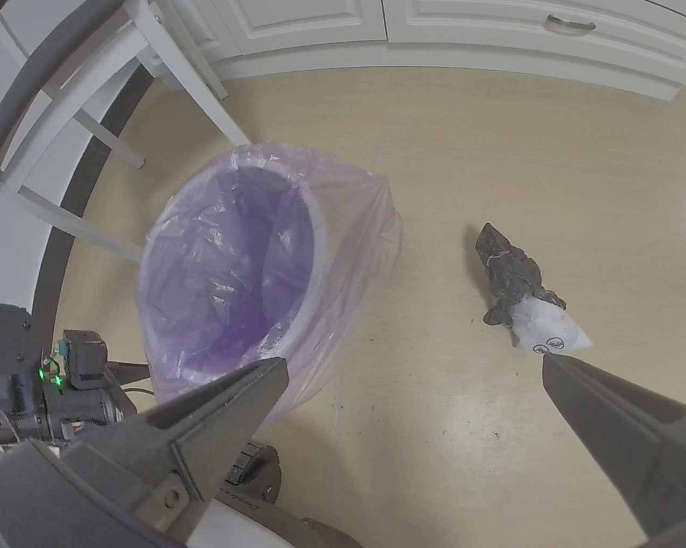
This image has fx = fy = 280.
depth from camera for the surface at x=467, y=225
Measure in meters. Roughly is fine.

Roughly 0.44 meters

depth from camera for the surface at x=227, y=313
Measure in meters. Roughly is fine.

Roughly 0.34 meters

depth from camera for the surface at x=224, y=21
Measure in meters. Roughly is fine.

Roughly 0.50 meters

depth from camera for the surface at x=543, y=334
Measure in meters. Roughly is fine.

Roughly 0.31 meters

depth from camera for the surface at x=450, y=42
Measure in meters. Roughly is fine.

Roughly 0.44 meters

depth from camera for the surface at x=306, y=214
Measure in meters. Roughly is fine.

Roughly 0.25 meters

